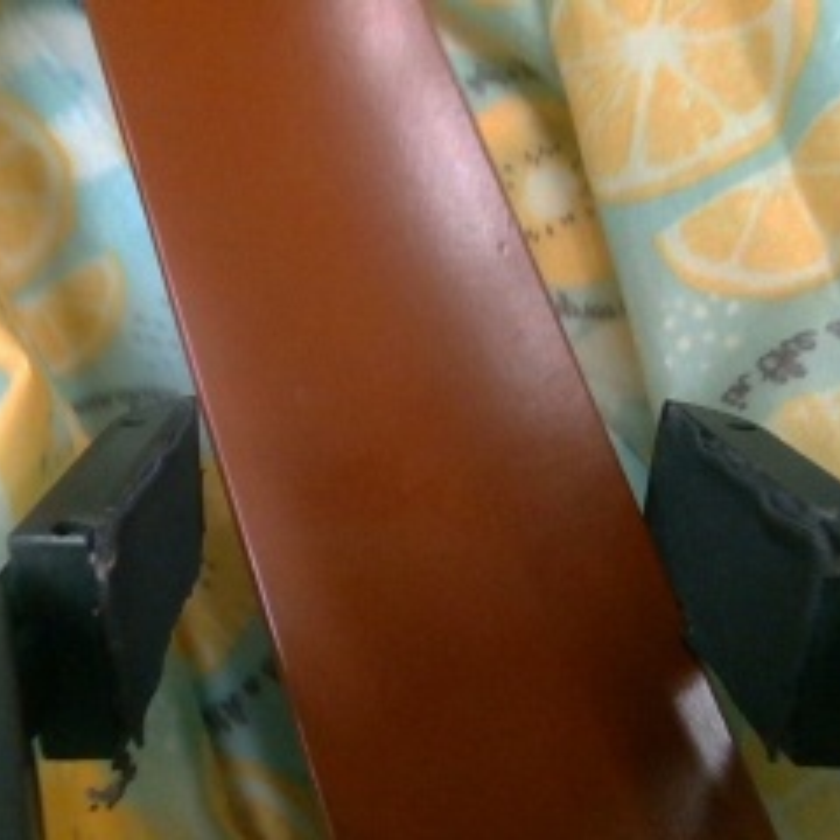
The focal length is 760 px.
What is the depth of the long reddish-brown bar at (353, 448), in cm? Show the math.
Physical span ≈ 4.2 cm
Opposite edges: (232, 499), (571, 359)
Span in the image = √((571 - 232)² + (499 - 359)²) = 367 px
Depth = focal length · physical span / span in the image = 760 · 4.2 / 367 = 8.7 cm
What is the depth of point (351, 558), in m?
0.082
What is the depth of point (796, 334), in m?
0.100
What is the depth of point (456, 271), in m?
0.089
